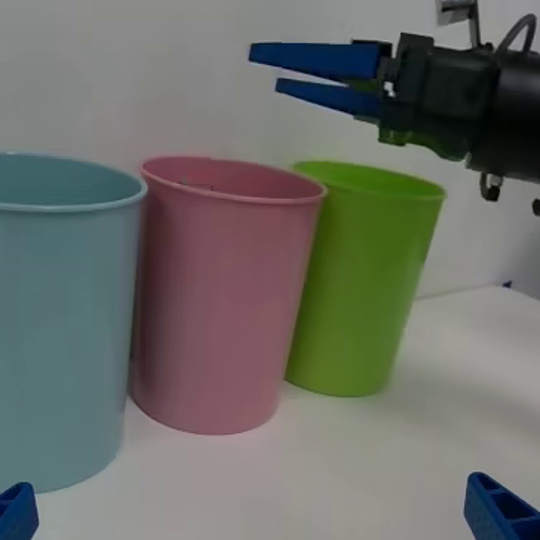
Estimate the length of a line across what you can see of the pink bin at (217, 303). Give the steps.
Real span ≈ 26.2 cm
Edge pixels: (203, 431), (236, 162)
Span in pixels = sqrt((236 - 203)^2 + (431 - 162)^2) = 271 px
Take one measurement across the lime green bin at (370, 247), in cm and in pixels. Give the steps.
Real span ≈ 25.1 cm
Edge pixels: (360, 394), (370, 166)
Span in pixels = sqrt((370 - 360)^2 + (394 - 166)^2) = 228 px
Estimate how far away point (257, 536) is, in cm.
41.4
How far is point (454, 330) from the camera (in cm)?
82.1
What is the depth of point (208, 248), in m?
0.443
